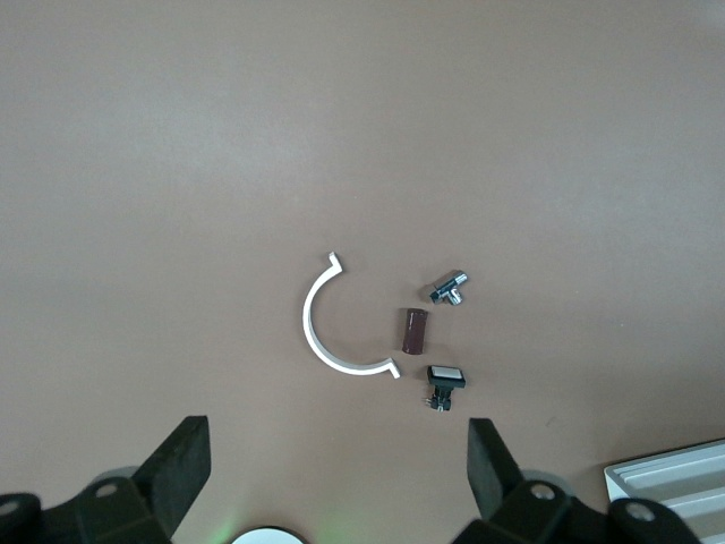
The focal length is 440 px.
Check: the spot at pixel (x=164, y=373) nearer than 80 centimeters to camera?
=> yes
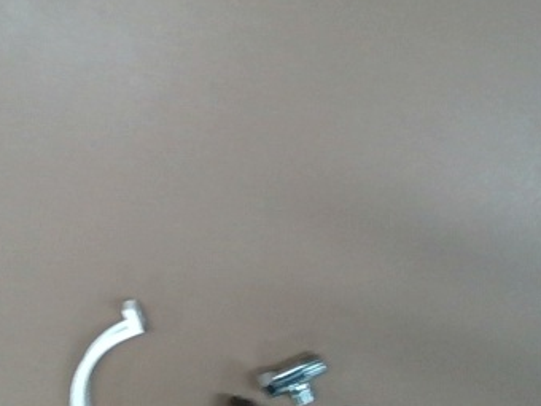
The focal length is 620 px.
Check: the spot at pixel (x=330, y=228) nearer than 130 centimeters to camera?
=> yes
